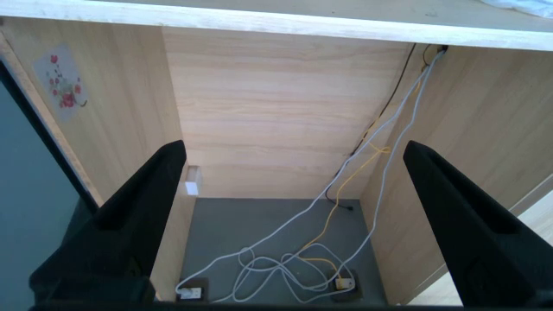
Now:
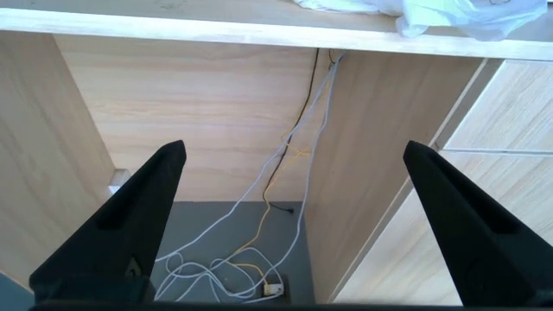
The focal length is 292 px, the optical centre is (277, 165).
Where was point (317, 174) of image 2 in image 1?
[389, 171]
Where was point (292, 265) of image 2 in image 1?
[359, 260]
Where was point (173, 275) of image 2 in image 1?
[247, 268]
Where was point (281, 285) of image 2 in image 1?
[352, 280]
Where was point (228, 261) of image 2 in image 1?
[298, 256]
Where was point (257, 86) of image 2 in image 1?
[344, 86]
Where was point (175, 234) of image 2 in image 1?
[243, 231]
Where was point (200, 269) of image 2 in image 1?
[273, 264]
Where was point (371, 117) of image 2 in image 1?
[490, 116]
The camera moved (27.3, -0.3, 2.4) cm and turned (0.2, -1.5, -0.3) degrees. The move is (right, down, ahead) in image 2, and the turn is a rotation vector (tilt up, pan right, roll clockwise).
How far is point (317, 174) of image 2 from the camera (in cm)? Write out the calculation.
In image 1: (389, 171)
Lens distortion: small
With the camera's turn undone = (389, 171) rotated by (-0.2, 1.5, 0.3) degrees = (398, 173)
Parallax in x = 398 − 317 = 81 px
Pixels from centre = 398 − 277 = 121 px
Depth = (focal length × move right − pixels from centre × move ahead) / parallax = (292 × 27.3 − 121 × 2.4) / 81 = (7971.6 − 290.4) / 81 = 7681.2 / 81 = 94.8 cm
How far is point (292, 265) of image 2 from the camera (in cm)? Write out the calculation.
In image 1: (359, 260)
Lens distortion: small
With the camera's turn undone = (359, 260) rotated by (-0.2, 1.5, 0.3) degrees = (367, 262)
Parallax in x = 367 − 292 = 75 px
Pixels from centre = 367 − 277 = 90 px
Depth = (focal length × move right − pixels from centre × move ahead) / parallax = (292 × 27.3 − 90 × 2.4) / 75 = (7971.6 − 216) / 75 = 7755.6 / 75 = 103.4 cm
